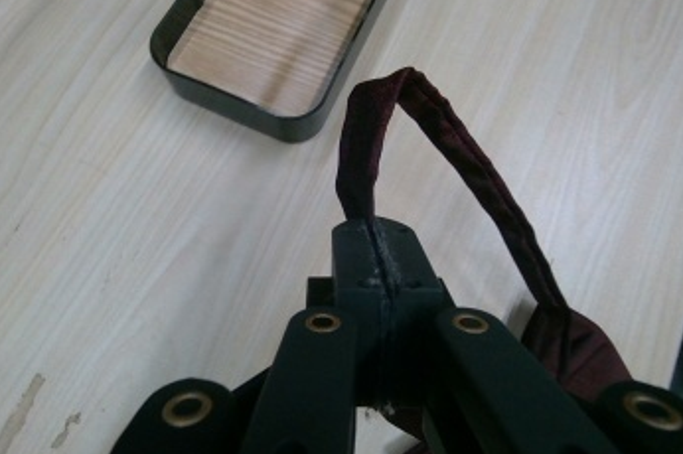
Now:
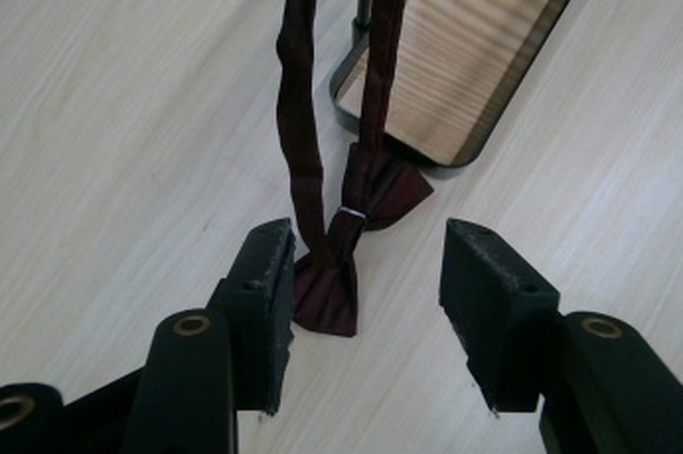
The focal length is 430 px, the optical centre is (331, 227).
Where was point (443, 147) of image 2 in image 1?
[292, 106]
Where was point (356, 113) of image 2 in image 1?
[191, 74]
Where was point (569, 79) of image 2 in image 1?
[422, 30]
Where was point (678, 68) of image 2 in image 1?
[525, 13]
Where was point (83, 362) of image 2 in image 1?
out of view
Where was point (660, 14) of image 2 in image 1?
out of view
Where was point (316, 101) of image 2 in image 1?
[149, 73]
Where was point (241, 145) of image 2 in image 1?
[61, 127]
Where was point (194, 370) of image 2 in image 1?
on the gripper
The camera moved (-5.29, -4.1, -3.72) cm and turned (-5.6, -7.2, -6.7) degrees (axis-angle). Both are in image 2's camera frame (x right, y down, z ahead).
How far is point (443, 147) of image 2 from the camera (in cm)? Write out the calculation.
Match in image 1: (292, 106)
Lens distortion: small
Corrected for the turn = (292, 106) rotated by (5.6, 7.2, 6.7) degrees = (363, 59)
Parallax in y = 59 − 147 = -88 px
Pixels from centre = 59 − 227 = -168 px
Depth = (focal length × move down − pixels from centre × move ahead) / parallax = (430 × (-4.1) − (-168) × (-3.72)) / (-88) = (-1763 − 624.96) / (-88) = -2387.96 / (-88) = 27.1 cm
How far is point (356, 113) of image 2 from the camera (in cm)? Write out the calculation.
Match in image 1: (191, 74)
Lens distortion: small
Corrected for the turn = (191, 74) rotated by (5.6, 7.2, 6.7) degrees = (265, 18)
Parallax in y = 18 − 113 = -95 px
Pixels from centre = 18 − 227 = -209 px
Depth = (focal length × move down − pixels from centre × move ahead) / parallax = (430 × (-4.1) − (-209) × (-3.72)) / (-95) = (-1763 − 777.48) / (-95) = -2540.48 / (-95) = 26.7 cm
